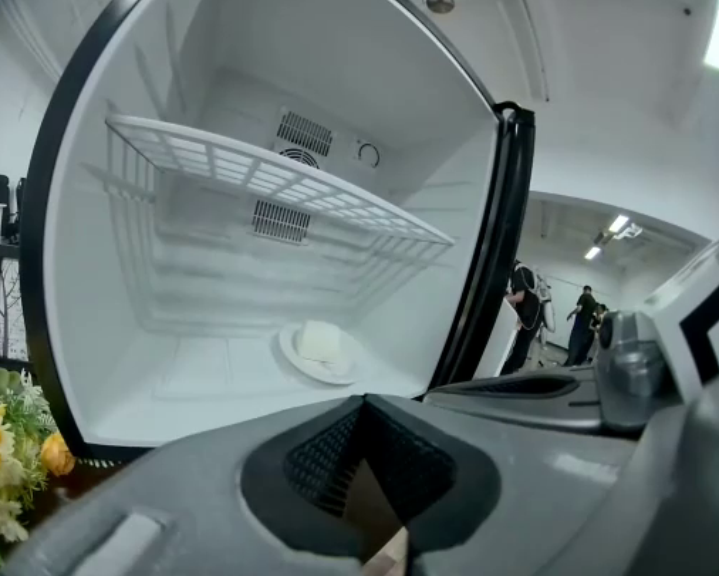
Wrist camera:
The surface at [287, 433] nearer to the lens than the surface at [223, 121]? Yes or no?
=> yes
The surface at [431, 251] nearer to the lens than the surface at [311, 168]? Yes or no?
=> no
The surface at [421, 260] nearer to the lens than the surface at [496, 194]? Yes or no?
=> no
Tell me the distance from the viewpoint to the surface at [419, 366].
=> I'd estimate 11.9 in.
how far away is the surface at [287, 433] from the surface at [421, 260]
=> 11.6 in
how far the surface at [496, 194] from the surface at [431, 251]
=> My estimate is 4.8 in.
